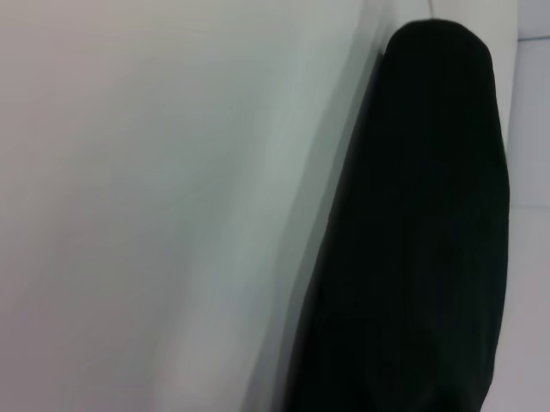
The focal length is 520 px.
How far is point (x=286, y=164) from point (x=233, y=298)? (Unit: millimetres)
around 52 millimetres

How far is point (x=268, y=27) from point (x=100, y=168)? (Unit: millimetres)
around 83 millimetres

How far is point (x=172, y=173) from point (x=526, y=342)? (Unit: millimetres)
around 815 millimetres

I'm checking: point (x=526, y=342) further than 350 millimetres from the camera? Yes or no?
yes

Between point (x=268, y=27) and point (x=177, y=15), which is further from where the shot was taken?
point (x=268, y=27)

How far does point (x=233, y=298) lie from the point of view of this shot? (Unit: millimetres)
around 155 millimetres

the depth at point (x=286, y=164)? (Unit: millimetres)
around 181 millimetres

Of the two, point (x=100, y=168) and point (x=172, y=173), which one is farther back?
point (x=172, y=173)

